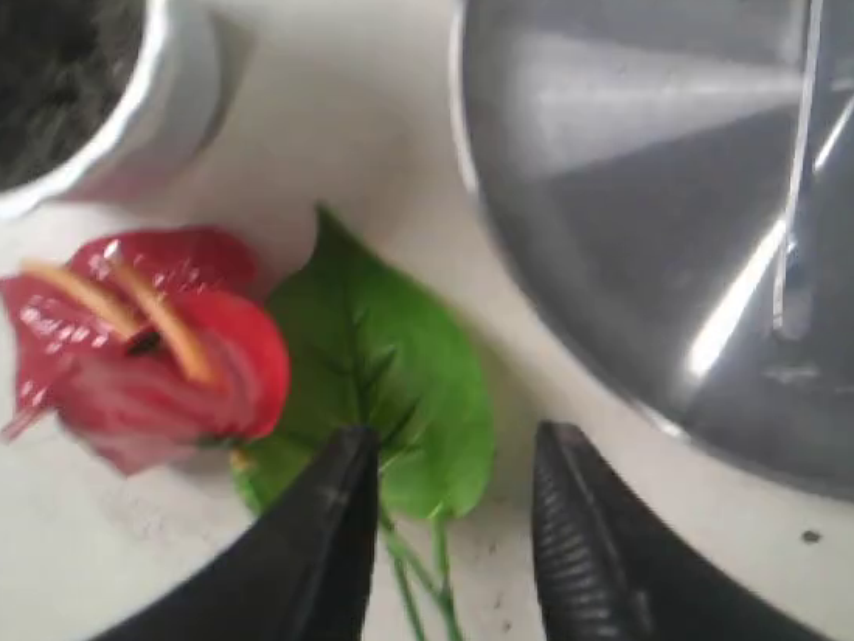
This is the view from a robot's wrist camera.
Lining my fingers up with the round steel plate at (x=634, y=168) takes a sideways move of 0.058 meters right.
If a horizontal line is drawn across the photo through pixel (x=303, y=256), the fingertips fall below it.
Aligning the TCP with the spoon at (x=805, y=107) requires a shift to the right.
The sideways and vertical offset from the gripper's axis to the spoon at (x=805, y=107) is 0.111 meters right and 0.037 meters up.
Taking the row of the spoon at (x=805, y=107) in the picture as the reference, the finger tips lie below it.
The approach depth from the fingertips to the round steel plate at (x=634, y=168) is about 0.143 meters.
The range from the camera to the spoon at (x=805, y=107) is 0.244 meters.
